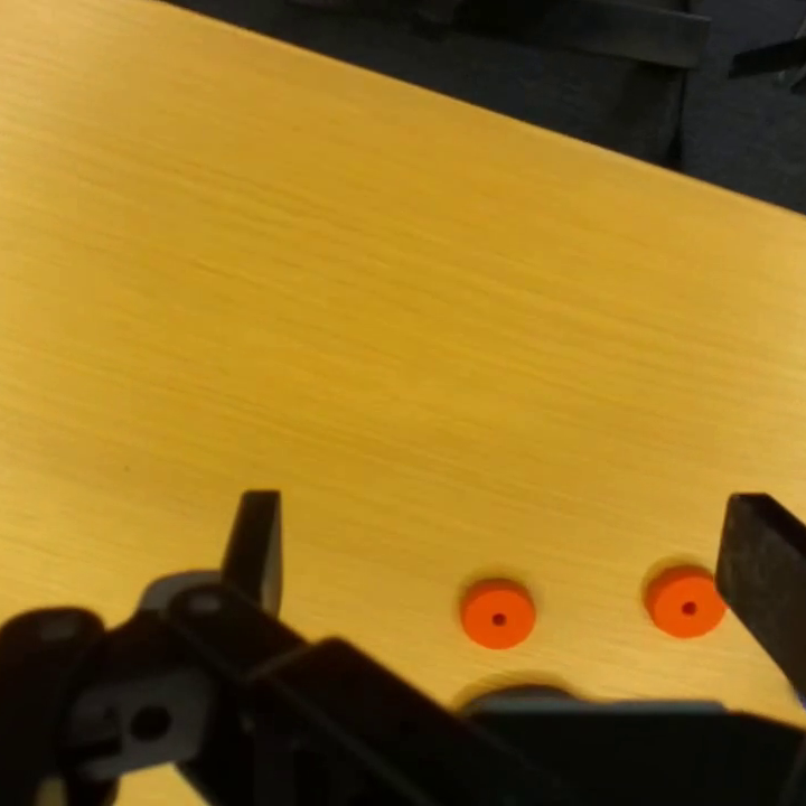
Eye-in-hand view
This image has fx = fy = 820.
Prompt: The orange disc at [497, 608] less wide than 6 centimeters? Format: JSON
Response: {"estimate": true}

